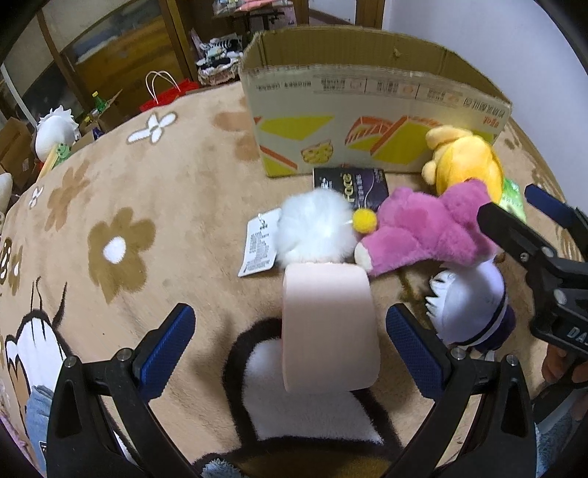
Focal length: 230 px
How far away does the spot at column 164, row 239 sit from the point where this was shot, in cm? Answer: 19.3 centimeters.
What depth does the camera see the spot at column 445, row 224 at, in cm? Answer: 11.7 centimeters.
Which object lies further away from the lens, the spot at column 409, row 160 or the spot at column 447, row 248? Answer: The spot at column 409, row 160.
